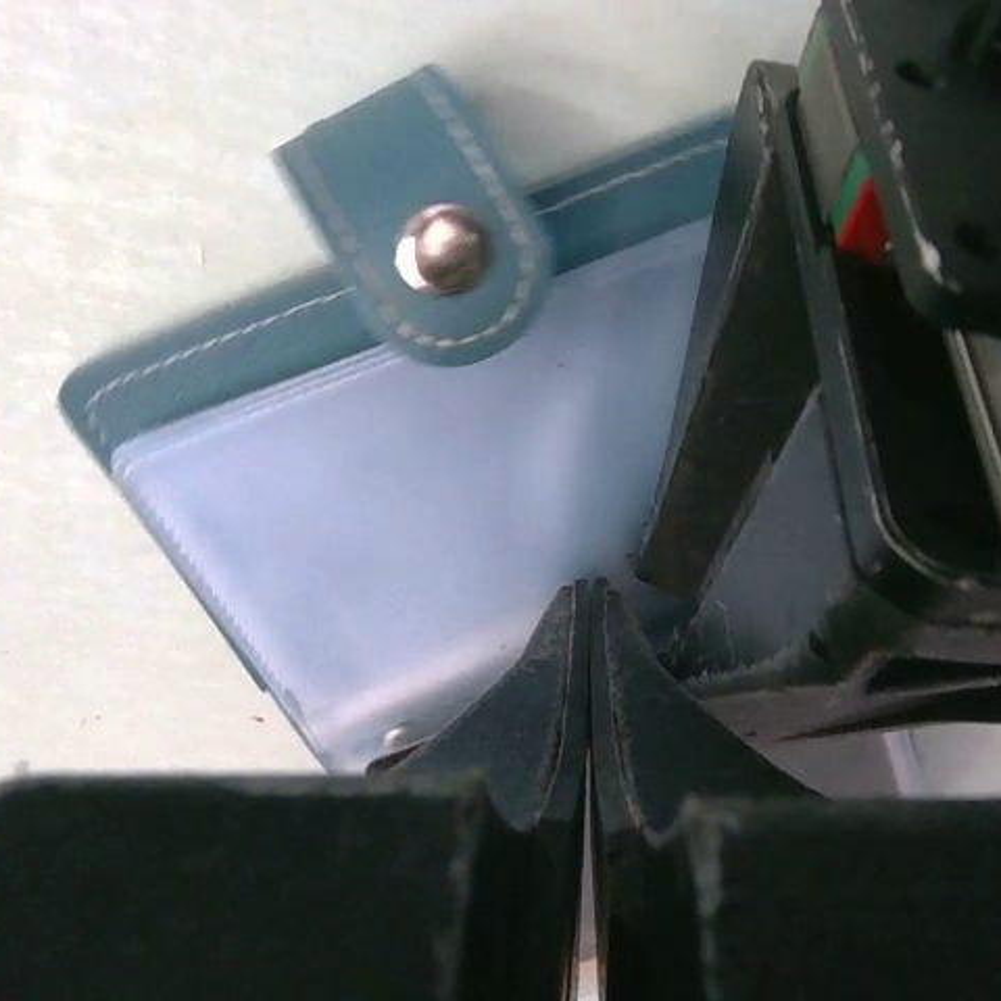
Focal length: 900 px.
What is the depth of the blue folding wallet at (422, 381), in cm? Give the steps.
Real span ≈ 10.3 cm
Edge pixels: (192, 589), (710, 124)
Apparent span = √((710 - 192)² + (589 - 124)²) = 696 px
Distance = focal length × real span / apparent span = 900 × 10.3 / 696 = 13.3 cm
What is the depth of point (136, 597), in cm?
14.1
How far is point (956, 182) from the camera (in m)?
0.060
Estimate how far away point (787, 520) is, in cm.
7.6
